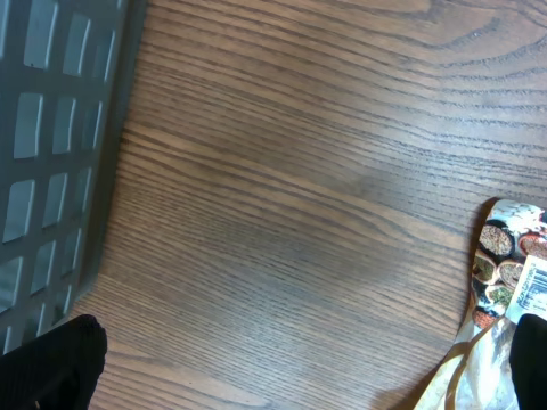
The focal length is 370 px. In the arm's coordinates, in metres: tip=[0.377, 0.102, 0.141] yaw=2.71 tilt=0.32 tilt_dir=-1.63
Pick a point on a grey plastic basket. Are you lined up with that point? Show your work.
Grey plastic basket: at (33, 73)
Going straight down, the gripper lands at: (327, 223)
Error right in the picture ≈ -0.110 m
Error up in the picture ≈ 0.076 m
Picture right, in the arm's axes = (cos(yaw), sin(yaw)) = (cos(2.71), sin(2.71)) = (-0.908, 0.418)
Picture up, in the arm's axes = (-sin(yaw), cos(yaw)) = (-0.418, -0.908)
Move = error right * picture right + error up * picture up = -0.110 * (-0.908, 0.418) + 0.076 * (-0.418, -0.908) = (0.068, -0.115) m
Goal = tip + move = (0.377, 0.102) + (0.068, -0.115) = (0.445, -0.013) m
Length of the move = sqrt(0.068^2 + (-0.115)^2) = 0.134 m
Lined up (within 0.02 m)? 0.134 >= 0.02, so no
